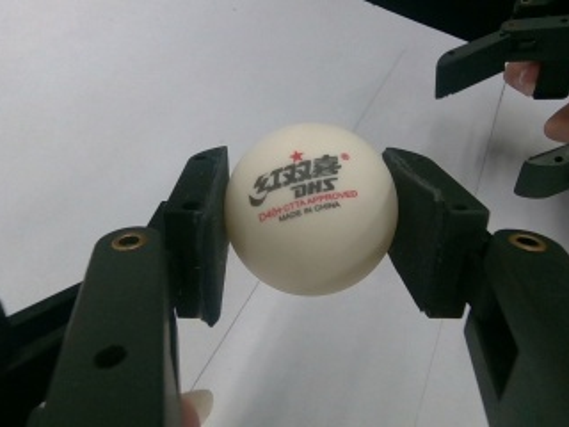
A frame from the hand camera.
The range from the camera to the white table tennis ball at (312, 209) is 8 cm.
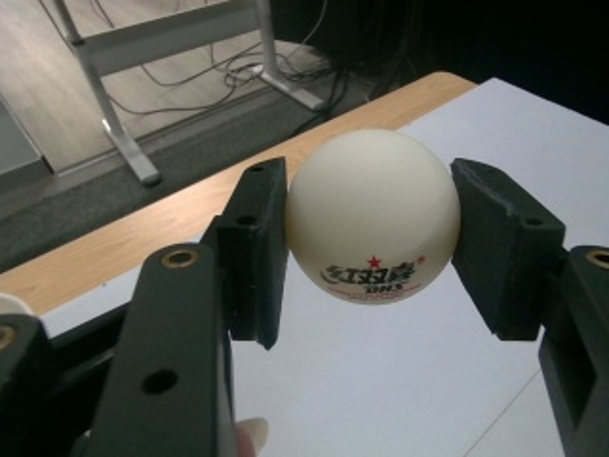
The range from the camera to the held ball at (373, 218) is 9 cm.
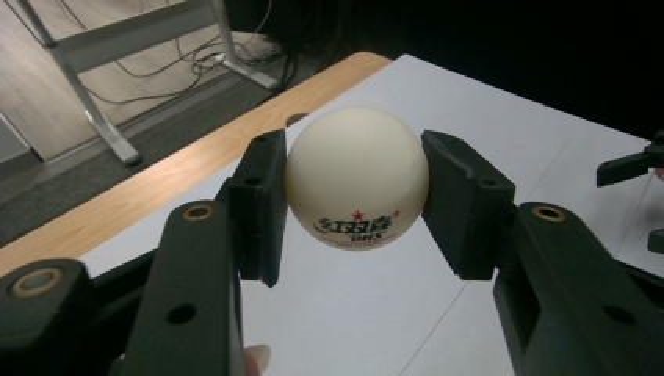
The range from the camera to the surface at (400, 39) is 148 cm.
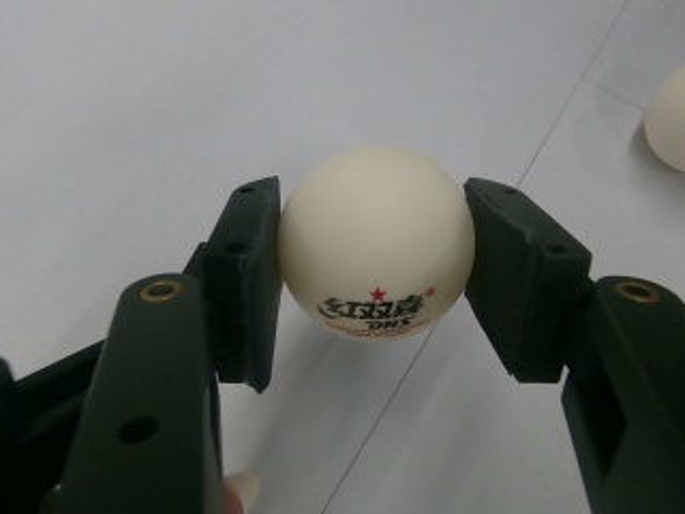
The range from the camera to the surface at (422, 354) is 14 cm.
